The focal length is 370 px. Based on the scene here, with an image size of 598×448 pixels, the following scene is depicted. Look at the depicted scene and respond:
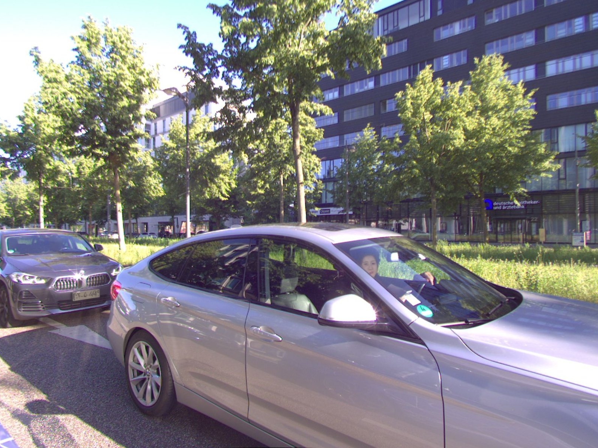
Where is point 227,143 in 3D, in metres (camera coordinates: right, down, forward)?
(-2.28, -2.48, 11.58)

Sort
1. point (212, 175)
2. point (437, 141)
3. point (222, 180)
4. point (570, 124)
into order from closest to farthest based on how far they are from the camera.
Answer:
point (437, 141) < point (212, 175) < point (222, 180) < point (570, 124)

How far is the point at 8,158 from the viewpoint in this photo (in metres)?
21.2

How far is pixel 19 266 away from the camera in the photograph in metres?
5.35

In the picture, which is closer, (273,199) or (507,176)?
(507,176)

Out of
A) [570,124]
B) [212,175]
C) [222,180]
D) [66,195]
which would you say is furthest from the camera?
[66,195]

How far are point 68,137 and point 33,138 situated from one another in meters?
8.02

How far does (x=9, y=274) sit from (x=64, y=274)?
2.41 feet

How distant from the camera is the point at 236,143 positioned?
38.9 feet

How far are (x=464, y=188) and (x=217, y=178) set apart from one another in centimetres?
1852

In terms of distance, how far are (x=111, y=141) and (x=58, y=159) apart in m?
9.79

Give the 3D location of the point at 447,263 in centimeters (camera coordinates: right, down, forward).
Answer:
(110, 29, 289)

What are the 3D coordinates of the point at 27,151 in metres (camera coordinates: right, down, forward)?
(-17.14, -4.46, 22.29)

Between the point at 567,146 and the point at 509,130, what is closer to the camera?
the point at 509,130

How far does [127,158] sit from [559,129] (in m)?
39.2

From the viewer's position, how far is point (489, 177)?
2878cm

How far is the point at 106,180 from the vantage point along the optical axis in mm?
34995

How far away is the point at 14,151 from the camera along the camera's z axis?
21.2 m

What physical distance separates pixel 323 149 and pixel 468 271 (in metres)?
51.2

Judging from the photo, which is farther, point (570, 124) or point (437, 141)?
point (570, 124)

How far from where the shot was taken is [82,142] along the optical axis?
614 inches

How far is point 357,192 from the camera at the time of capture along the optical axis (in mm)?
31748

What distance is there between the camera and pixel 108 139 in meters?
14.7
